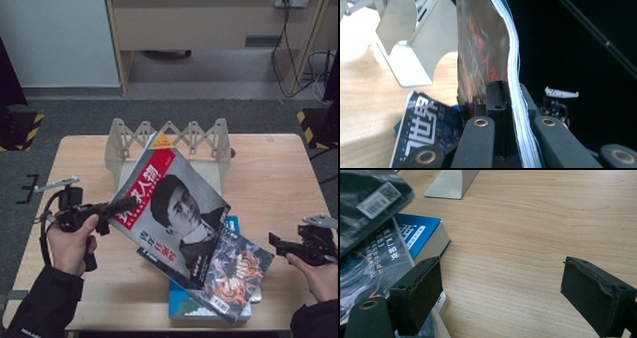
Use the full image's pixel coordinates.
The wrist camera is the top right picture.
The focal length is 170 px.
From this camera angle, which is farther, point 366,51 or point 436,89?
point 436,89

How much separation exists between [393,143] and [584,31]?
3.776 feet

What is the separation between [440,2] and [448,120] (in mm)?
273

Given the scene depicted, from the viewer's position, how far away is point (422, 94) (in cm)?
30.5

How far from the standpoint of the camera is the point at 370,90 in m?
0.30

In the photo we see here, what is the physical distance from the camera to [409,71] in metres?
0.40

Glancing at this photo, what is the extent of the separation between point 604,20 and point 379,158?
47.78 inches

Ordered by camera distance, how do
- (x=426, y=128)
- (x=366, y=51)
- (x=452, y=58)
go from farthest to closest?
(x=452, y=58) → (x=366, y=51) → (x=426, y=128)

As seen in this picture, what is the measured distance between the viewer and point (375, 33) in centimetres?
39.8

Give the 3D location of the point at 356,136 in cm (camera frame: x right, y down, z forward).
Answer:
(-19.2, 7.7, 24.5)

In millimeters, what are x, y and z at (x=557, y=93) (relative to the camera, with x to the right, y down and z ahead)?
(175, 23, 439)

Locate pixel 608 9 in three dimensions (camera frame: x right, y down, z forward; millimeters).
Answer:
(682, -420, 980)

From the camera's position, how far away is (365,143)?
0.25m

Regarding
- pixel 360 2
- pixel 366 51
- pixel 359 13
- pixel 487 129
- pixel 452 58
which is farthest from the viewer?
pixel 452 58

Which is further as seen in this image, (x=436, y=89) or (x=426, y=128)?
(x=436, y=89)

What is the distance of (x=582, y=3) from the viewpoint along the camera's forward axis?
3.432 feet

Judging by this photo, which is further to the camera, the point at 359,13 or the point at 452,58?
the point at 452,58

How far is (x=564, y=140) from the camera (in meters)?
0.06

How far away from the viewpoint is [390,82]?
0.34m

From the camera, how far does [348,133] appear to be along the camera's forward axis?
241 millimetres

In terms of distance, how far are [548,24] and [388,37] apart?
42.33 inches

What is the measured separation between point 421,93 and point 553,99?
1.033 feet

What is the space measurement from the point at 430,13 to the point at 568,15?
97.6 centimetres
